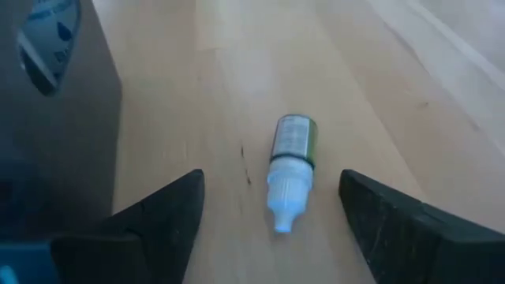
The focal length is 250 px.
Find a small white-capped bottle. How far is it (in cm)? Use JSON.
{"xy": [292, 158], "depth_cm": 10.0}
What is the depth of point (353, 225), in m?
0.098
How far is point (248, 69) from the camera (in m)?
0.159
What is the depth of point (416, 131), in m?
0.127
